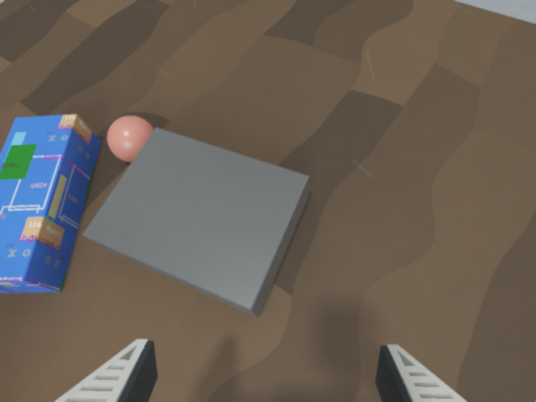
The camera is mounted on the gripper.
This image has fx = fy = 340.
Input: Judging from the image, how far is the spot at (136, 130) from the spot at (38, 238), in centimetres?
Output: 10.5 cm
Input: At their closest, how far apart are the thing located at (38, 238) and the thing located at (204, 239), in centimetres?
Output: 2.9 cm
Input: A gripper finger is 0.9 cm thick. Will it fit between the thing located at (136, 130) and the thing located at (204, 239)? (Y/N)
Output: N
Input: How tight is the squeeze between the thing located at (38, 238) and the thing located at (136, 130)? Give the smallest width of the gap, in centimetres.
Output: 2.2 cm
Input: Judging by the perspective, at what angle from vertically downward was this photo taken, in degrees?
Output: 27°
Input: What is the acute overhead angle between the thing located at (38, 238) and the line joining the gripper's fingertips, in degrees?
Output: 89°
